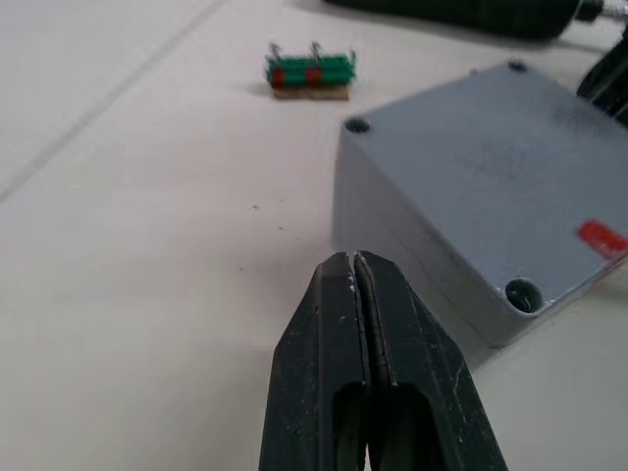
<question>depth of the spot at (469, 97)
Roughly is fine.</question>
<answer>It's roughly 13 cm from the lens.</answer>
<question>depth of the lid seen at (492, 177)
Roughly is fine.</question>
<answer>It's roughly 11 cm from the lens.</answer>
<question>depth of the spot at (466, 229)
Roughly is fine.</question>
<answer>It's roughly 10 cm from the lens.</answer>
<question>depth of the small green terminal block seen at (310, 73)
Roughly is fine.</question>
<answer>It's roughly 21 cm from the lens.</answer>
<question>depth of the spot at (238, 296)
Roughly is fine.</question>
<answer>It's roughly 14 cm from the lens.</answer>
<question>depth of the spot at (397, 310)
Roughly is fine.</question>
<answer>It's roughly 7 cm from the lens.</answer>
